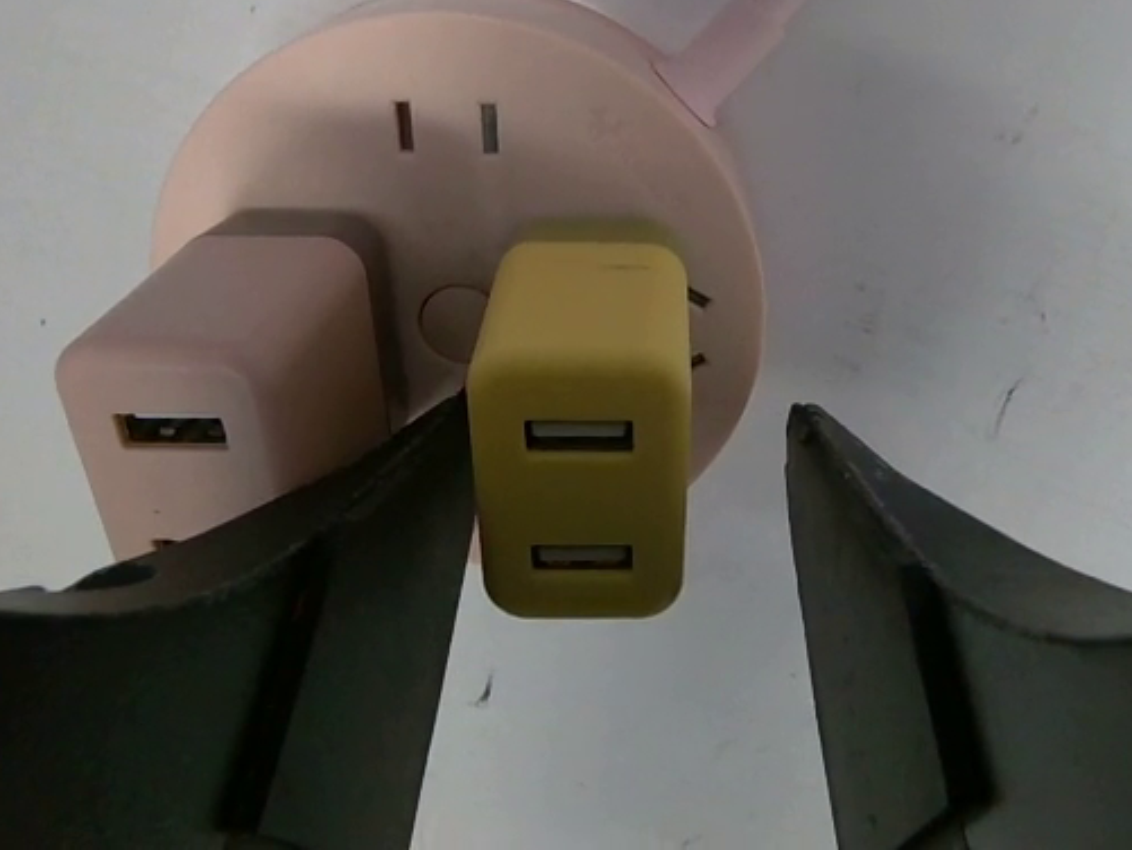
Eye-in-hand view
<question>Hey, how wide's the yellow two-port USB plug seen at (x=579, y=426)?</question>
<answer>2.7 cm.</answer>
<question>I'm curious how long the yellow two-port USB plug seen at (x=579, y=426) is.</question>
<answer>5.6 cm.</answer>
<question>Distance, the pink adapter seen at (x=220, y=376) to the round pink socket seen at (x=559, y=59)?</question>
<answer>6.2 cm.</answer>
